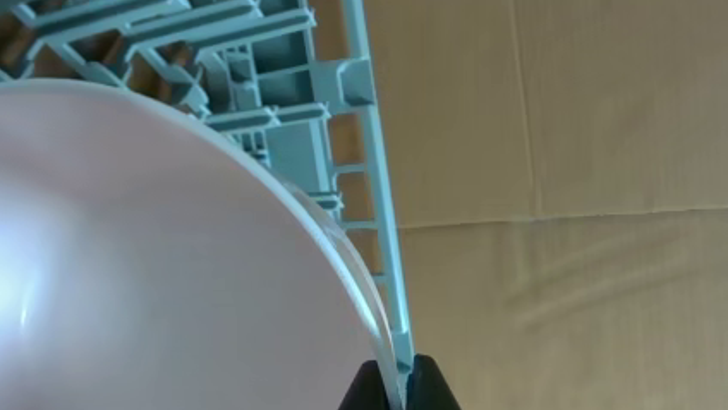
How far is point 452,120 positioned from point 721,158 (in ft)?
0.755

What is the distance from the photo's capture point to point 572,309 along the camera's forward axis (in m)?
0.512

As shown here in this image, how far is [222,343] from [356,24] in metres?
0.275

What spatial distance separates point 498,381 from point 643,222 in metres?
0.209

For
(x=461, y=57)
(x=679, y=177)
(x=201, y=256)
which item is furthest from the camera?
(x=461, y=57)

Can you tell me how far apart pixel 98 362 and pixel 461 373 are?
1.554 ft

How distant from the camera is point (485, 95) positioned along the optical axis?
512mm

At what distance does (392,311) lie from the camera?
393 millimetres

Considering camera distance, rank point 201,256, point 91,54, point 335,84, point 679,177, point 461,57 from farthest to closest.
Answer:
point 461,57 > point 679,177 > point 335,84 > point 91,54 > point 201,256

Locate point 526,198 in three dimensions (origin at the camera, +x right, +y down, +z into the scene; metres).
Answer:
(0.151, -0.006, 0.513)

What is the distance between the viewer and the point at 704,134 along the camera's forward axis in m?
0.445

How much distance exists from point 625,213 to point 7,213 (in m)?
0.468

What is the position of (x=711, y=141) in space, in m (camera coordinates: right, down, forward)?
(0.286, -0.052, 0.443)

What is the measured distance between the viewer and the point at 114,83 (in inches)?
10.95

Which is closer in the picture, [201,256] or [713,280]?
[201,256]

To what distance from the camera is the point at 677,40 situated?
442mm

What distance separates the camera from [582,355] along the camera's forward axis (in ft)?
1.690

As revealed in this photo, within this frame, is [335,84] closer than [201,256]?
No

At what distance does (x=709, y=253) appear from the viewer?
45.7 centimetres

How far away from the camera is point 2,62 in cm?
24.1

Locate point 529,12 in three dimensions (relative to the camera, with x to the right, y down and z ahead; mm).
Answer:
(147, -170, 485)

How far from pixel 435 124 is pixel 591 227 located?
0.173m
